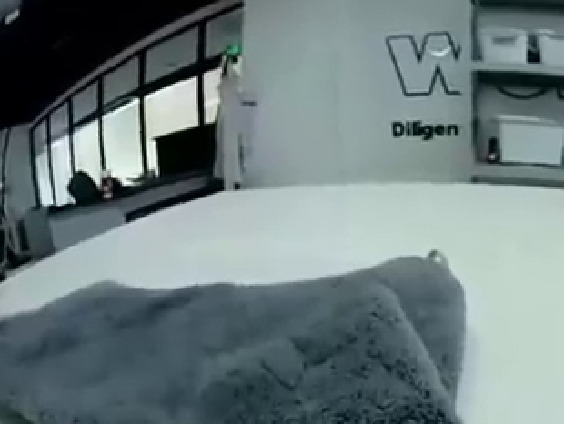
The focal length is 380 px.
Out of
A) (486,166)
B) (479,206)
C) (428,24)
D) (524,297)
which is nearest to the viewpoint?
(524,297)

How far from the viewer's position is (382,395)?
4.59 inches

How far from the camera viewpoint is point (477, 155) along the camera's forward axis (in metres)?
2.302

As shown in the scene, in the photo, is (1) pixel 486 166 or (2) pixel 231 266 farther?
(1) pixel 486 166

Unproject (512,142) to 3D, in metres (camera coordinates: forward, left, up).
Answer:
(1.863, -1.232, 0.441)

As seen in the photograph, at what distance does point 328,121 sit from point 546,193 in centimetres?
219.7

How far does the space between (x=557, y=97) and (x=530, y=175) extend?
2.519ft

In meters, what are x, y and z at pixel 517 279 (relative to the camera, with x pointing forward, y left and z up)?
(0.281, -0.199, -0.054)

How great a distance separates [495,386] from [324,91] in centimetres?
278.2

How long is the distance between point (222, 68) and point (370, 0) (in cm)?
115.7

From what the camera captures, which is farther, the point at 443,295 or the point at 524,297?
the point at 524,297

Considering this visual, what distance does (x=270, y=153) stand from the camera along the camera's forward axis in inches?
117.35

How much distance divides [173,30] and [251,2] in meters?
1.796

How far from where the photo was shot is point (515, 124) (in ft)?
5.979

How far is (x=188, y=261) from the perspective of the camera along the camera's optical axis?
0.495 m

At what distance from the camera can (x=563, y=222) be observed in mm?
450

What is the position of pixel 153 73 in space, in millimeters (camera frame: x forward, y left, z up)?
(4448, 1714, 1734)

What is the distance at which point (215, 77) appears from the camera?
12.988 ft

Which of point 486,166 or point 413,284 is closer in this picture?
point 413,284

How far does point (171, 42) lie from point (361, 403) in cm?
484.3

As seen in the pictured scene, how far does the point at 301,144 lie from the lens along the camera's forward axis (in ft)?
9.502

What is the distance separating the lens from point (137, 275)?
1.532 ft

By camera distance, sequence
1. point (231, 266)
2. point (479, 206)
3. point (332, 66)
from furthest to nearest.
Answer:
point (332, 66) > point (479, 206) > point (231, 266)
